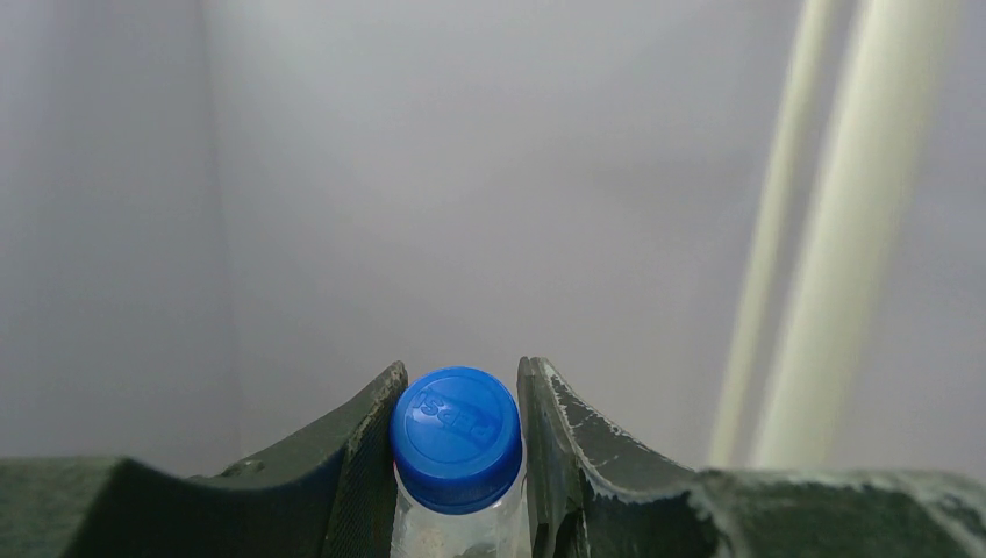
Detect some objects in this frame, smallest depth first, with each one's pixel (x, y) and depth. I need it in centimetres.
- white pipe: [888, 83], 46.5 cm
- white pipe: [799, 100], 48.9 cm

